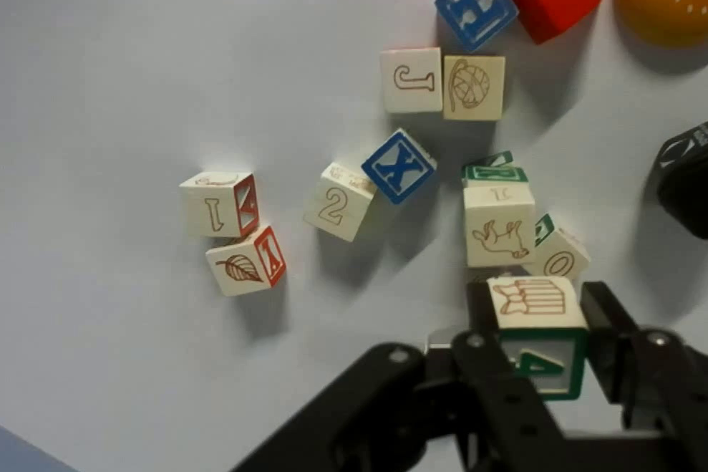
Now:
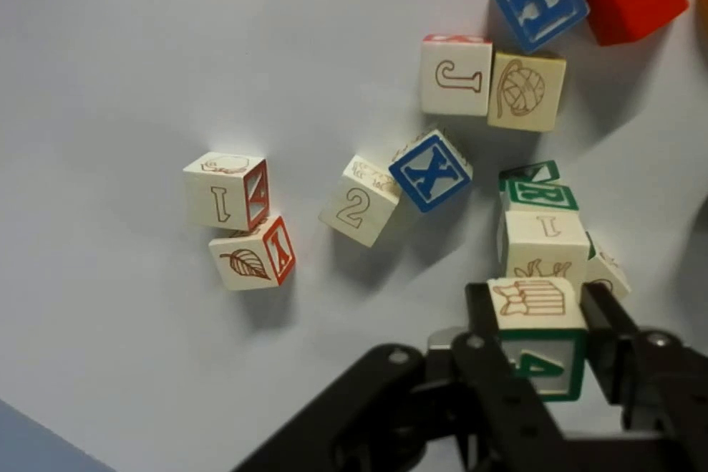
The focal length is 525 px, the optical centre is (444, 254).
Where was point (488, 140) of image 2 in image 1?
[449, 137]
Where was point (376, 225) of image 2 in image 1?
[355, 219]
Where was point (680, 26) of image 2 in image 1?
[602, 20]
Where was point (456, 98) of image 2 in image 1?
[414, 97]
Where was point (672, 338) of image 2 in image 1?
on the gripper
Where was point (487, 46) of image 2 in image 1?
[436, 49]
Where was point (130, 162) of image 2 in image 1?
[130, 189]
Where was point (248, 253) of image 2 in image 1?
[242, 258]
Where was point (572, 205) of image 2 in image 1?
[522, 178]
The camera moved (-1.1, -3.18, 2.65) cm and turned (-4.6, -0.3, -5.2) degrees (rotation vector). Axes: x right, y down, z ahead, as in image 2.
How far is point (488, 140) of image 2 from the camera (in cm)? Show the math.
Same point in image 1: (449, 137)
Lens distortion: small
With the camera's turn undone = (449, 137) rotated by (4.6, 0.3, 5.2) degrees = (465, 93)
Disparity in y = 93 - 140 = -47 px
Pixels from centre = 93 - 254 = -161 px
Depth = (focal length * move down - pixels from centre * move ahead) / disparity = (525 * (-3.18) - (-161) * 2.65) / (-47) = (-1669.5 - (-426.65)) / (-47) = -1242.85 / (-47) = 26.4 cm
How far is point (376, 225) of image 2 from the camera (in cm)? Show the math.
Same point in image 1: (355, 219)
Lens distortion: small
With the camera's turn undone = (355, 219) rotated by (4.6, 0.3, 5.2) degrees = (363, 169)
Disparity in y = 169 - 225 = -56 px
Pixels from centre = 169 - 254 = -85 px
Depth = (focal length * move down - pixels from centre * move ahead) / disparity = (525 * (-3.18) - (-85) * 2.65) / (-56) = (-1669.5 - (-225.25)) / (-56) = -1444.25 / (-56) = 25.8 cm
